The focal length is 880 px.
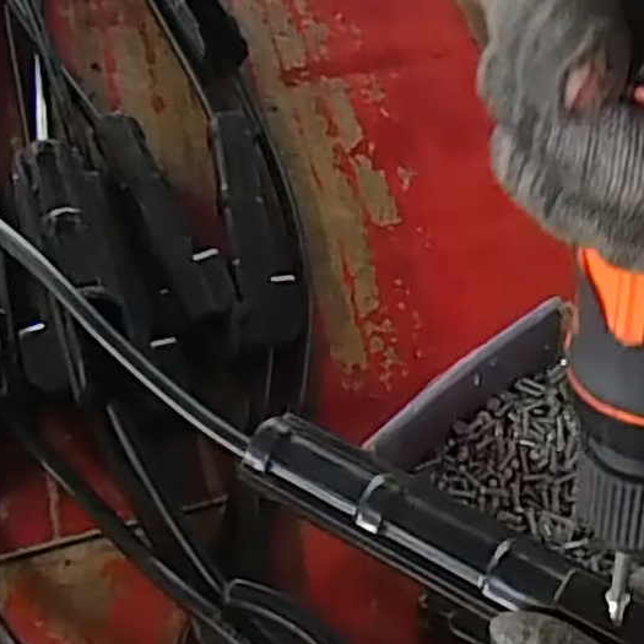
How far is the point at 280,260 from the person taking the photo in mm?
463

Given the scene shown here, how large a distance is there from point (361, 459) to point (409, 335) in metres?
0.144

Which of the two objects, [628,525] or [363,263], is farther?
[363,263]

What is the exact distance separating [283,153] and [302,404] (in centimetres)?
16.7

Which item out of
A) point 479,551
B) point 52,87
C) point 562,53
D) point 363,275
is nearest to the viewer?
point 562,53

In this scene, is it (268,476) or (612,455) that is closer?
(612,455)

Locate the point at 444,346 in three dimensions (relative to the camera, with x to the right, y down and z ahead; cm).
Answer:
(6.4, 1.3, 45.2)

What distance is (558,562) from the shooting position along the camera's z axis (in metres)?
0.283

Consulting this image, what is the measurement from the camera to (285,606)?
0.341 meters

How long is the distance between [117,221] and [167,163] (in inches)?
3.15

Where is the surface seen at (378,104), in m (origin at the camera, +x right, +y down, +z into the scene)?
(0.036, -0.134, 0.545)

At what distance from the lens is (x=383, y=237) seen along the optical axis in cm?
49.3

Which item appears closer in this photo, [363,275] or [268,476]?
[268,476]

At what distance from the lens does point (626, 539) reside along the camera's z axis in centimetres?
22.3

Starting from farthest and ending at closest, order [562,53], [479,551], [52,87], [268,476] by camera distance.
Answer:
[52,87] → [268,476] → [479,551] → [562,53]

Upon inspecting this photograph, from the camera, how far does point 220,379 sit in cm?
43.5

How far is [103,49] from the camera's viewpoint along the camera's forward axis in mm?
593

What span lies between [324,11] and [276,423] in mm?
355

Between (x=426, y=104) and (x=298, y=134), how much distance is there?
0.269 feet

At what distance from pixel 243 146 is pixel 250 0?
158 mm

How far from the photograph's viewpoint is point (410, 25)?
22.89 inches

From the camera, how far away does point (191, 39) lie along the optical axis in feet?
1.813

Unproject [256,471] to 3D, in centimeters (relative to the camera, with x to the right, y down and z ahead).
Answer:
(-2.4, 5.6, 33.0)
